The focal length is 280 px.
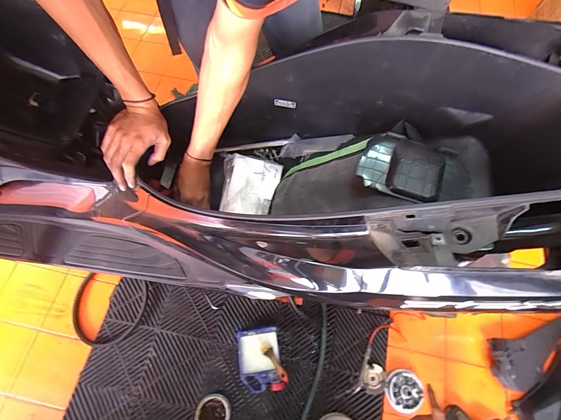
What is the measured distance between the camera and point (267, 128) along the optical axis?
2.068 ft

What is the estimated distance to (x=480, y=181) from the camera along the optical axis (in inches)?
17.30

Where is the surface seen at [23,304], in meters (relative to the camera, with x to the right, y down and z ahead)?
(-0.853, 0.315, 0.930)

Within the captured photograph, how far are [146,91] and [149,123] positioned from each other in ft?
0.181

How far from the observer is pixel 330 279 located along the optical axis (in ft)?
1.065

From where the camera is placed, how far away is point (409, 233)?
0.323 metres

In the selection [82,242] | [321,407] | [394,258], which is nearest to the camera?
[394,258]

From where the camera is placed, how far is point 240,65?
1.310 feet

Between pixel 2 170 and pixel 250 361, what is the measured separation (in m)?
0.782

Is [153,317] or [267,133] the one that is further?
[153,317]

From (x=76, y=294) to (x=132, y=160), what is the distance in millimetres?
795

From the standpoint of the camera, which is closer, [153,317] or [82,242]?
[82,242]

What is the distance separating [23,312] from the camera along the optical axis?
0.905 metres

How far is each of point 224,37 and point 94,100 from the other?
312 mm

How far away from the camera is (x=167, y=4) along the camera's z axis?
584 mm

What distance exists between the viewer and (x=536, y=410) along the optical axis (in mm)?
857

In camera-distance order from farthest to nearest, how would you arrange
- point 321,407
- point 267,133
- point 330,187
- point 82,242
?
point 321,407 → point 82,242 → point 267,133 → point 330,187

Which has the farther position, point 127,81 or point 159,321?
point 159,321

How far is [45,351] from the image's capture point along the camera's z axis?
0.889 meters

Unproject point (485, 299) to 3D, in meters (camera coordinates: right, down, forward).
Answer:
(0.218, 0.095, 0.298)

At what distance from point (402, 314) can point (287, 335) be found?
403mm

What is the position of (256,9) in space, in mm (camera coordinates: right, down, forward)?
(-27, -226, 316)

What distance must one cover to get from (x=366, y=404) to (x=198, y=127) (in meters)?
0.953
